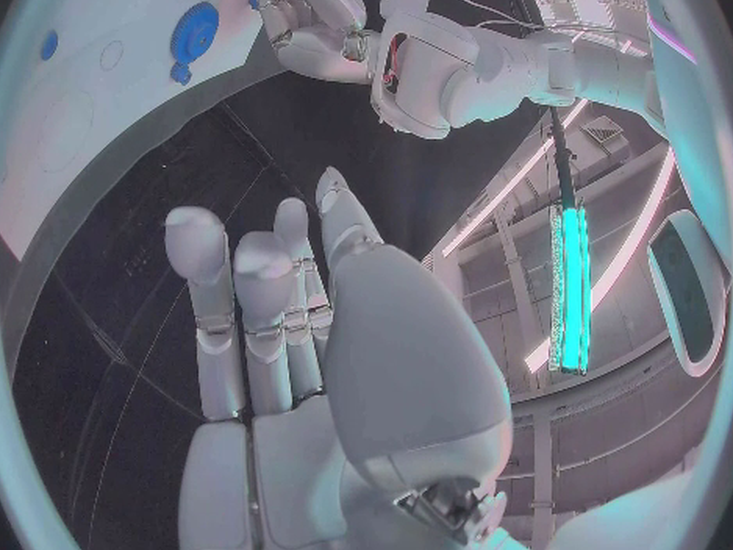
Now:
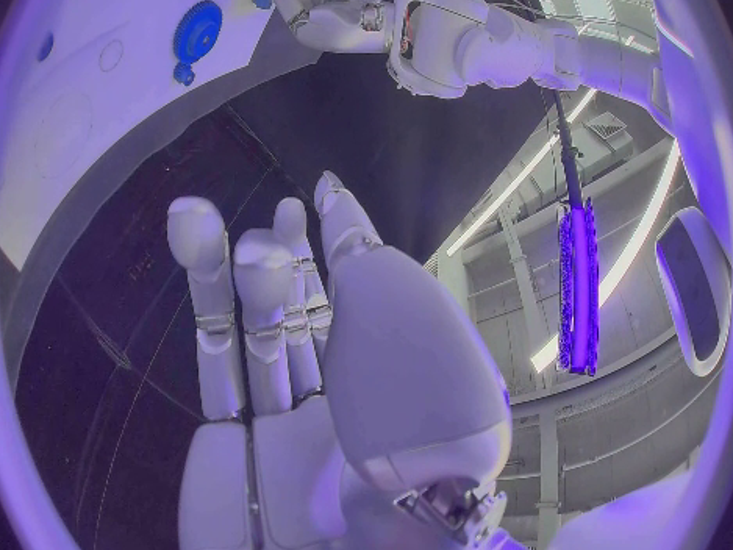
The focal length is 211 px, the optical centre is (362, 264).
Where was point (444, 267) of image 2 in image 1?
[440, 268]
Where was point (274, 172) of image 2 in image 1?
[270, 170]
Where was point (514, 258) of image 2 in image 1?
[510, 260]
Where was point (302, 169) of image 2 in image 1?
[298, 168]
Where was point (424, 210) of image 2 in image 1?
[419, 210]
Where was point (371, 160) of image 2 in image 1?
[366, 159]
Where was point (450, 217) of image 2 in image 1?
[445, 218]
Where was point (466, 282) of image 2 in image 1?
[461, 282]
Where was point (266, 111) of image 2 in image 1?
[263, 110]
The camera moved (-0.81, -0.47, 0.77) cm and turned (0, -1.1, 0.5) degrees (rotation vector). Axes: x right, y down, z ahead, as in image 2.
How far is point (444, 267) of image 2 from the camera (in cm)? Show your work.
Same point in image 1: (440, 268)
Lens distortion: small
Corrected for the turn = (440, 268) rotated by (0, 1.1, -0.5) degrees = (445, 267)
Disparity in x = 445 − 444 = 1 px, too small to triangulate
Depth ≈ 255.4 cm
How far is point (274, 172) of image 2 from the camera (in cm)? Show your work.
Same point in image 1: (270, 170)
Lens distortion: too large to triangulate
Depth ≈ 88.0 cm
